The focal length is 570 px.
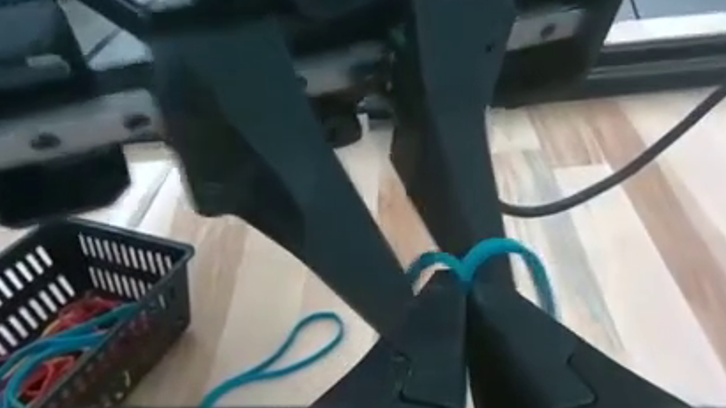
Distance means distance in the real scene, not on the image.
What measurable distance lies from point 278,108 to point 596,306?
25.0 centimetres

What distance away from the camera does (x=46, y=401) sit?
255 millimetres

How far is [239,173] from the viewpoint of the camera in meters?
0.14

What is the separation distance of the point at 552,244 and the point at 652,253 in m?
0.06

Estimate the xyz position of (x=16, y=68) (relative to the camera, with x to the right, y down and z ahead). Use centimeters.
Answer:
(-7.9, -3.1, 13.7)

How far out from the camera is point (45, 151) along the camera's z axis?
0.479 ft

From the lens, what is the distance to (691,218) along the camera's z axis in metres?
0.36

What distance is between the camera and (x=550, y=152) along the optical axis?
1.450 feet

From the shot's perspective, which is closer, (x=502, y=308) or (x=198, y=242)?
(x=502, y=308)

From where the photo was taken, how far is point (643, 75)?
1.631ft

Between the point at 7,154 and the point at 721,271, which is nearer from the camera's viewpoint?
the point at 7,154

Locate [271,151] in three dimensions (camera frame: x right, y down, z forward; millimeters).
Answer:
(-19, -12, 125)

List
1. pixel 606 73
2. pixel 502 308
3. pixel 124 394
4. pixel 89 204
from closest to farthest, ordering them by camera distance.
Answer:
pixel 502 308
pixel 89 204
pixel 124 394
pixel 606 73

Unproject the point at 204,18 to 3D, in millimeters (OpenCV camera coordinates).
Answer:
(-36, -43, 134)

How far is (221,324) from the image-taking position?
0.34m

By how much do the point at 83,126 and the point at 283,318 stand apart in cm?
21.6

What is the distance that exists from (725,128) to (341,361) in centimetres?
36.1

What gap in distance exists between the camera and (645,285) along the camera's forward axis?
318 millimetres

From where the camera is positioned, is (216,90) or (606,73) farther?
(606,73)

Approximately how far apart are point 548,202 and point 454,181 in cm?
28.5

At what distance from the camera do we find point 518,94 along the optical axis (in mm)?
194

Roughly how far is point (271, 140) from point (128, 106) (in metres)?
0.04

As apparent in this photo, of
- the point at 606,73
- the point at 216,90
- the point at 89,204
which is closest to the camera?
the point at 216,90
